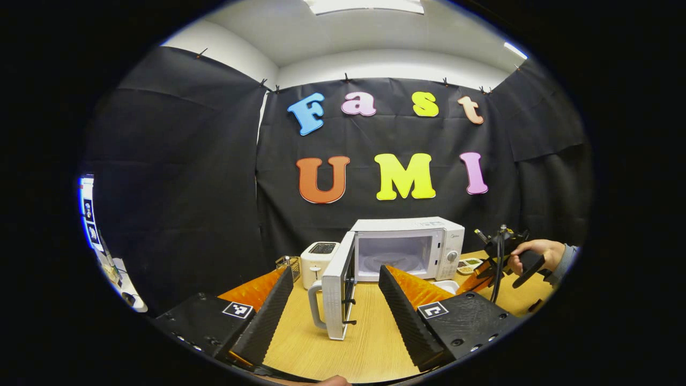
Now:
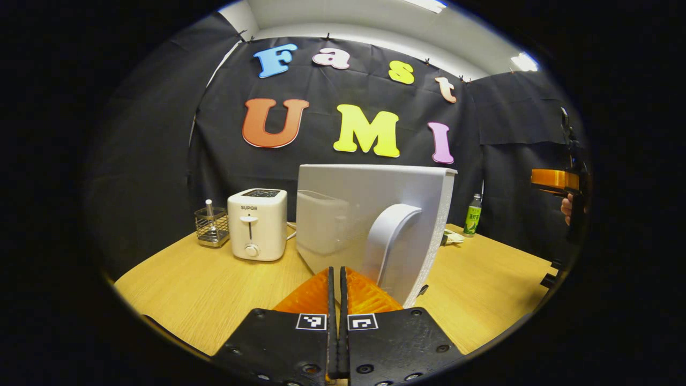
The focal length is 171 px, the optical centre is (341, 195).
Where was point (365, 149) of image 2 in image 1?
[404, 195]
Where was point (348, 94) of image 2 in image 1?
[381, 142]
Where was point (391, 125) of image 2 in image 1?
[425, 166]
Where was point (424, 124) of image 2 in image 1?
[456, 157]
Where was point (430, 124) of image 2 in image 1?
[461, 156]
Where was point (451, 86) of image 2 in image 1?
[474, 104]
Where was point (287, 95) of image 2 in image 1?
[329, 151]
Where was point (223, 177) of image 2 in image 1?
[290, 229]
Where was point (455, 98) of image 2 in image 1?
[482, 118]
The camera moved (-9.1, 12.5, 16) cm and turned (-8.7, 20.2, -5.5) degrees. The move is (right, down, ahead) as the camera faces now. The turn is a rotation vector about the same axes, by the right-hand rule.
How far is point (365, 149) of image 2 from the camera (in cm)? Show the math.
In image 1: (404, 195)
Lens distortion: too large to triangulate
Estimated depth ≈ 81.5 cm
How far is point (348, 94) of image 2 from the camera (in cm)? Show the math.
In image 1: (381, 142)
Lens distortion: too large to triangulate
Estimated depth ≈ 77.2 cm
